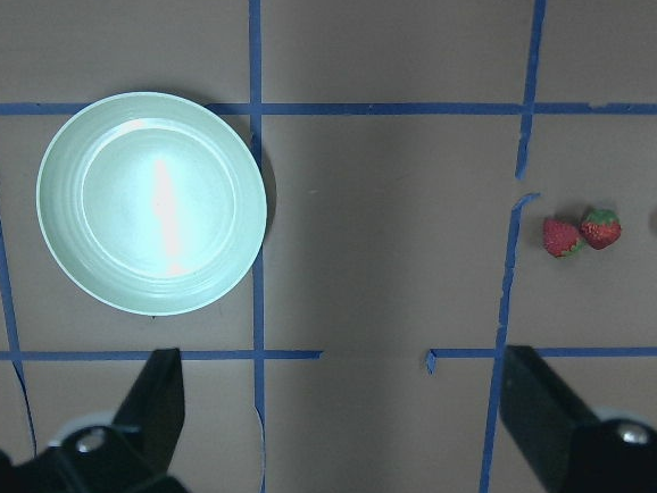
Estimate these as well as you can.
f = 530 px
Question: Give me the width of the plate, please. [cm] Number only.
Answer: 19.6

